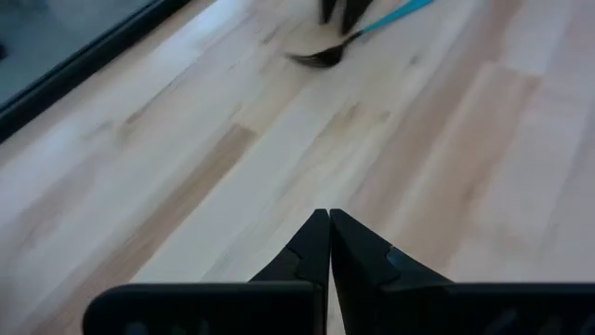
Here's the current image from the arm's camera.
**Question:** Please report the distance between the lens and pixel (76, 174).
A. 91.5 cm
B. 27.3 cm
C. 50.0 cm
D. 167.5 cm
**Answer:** B

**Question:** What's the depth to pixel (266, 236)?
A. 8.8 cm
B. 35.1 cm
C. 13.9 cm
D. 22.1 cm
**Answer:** D

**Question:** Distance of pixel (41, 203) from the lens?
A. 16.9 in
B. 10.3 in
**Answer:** B

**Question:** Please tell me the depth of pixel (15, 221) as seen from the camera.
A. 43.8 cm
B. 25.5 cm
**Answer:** B

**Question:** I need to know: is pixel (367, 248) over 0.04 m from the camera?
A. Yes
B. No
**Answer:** A

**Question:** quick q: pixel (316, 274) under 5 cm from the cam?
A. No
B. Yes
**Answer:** A

